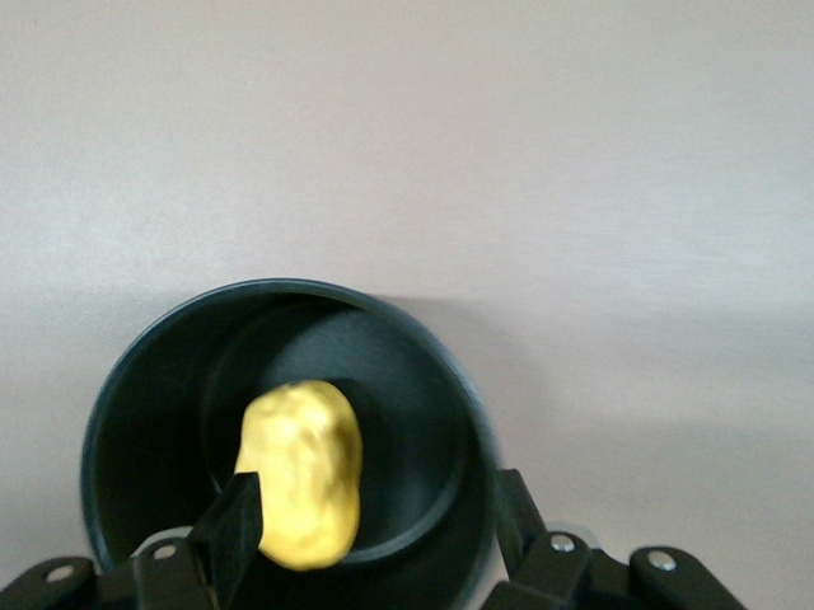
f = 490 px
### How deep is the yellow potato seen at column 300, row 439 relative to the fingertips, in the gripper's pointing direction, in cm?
6.6 cm

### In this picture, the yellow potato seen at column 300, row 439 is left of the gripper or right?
left

